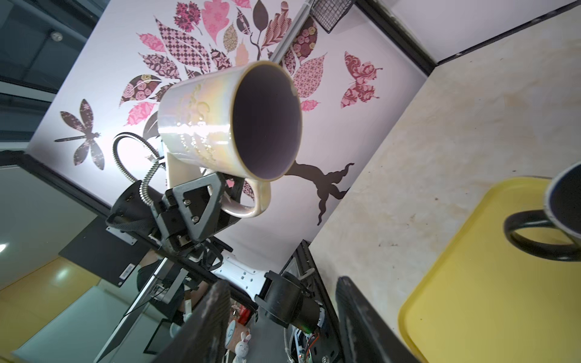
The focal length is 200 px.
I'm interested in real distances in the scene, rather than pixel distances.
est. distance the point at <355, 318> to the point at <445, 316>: 12 inches
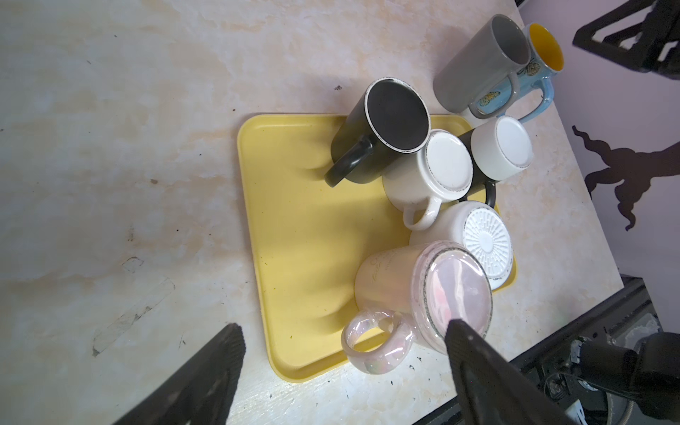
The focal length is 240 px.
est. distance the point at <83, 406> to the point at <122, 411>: 1 inch
